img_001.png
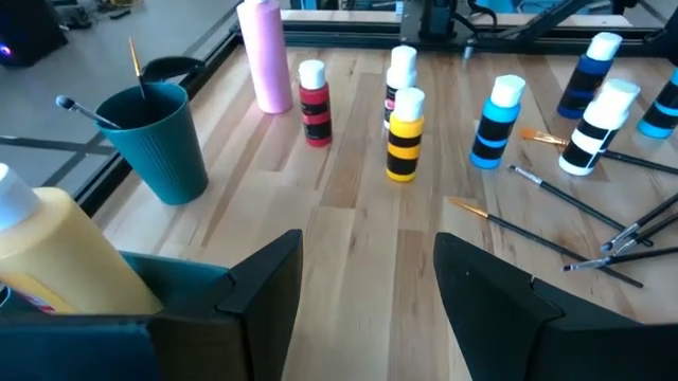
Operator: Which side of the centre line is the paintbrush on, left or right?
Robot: Right.
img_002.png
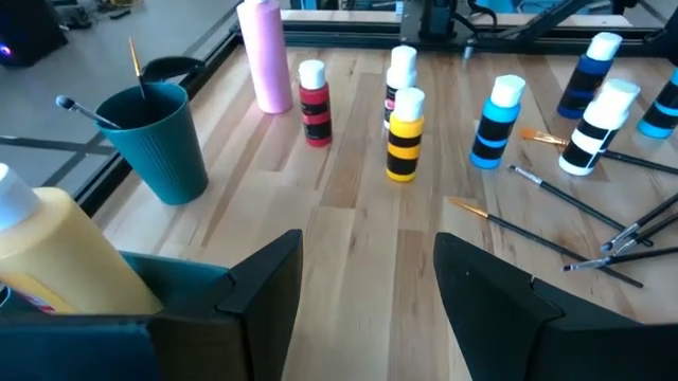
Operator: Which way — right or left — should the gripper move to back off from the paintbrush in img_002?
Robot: Left.
